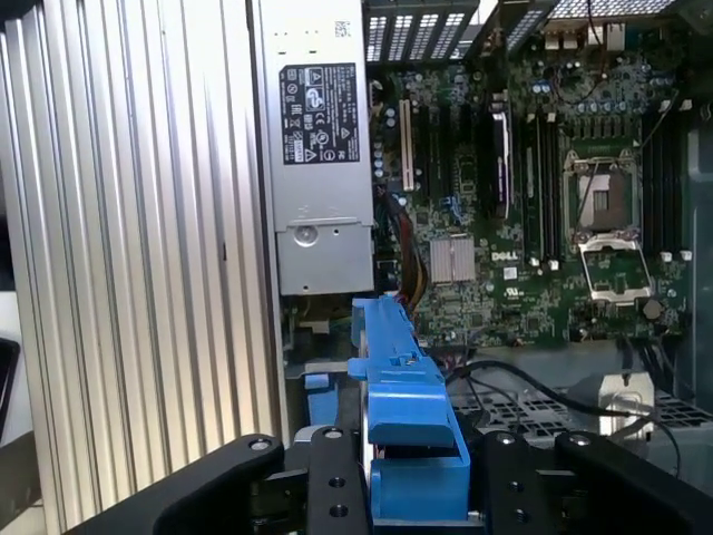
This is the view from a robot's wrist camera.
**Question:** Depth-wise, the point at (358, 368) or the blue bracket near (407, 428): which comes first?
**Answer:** the blue bracket near (407, 428)

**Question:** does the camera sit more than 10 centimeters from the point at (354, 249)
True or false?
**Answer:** true

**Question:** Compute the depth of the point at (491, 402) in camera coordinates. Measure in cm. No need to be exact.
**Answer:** 48 centimeters

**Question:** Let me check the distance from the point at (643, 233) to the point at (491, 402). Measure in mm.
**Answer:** 236 millimeters

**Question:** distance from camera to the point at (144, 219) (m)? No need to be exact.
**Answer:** 0.48 meters

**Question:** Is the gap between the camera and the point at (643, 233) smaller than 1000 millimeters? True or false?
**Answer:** true

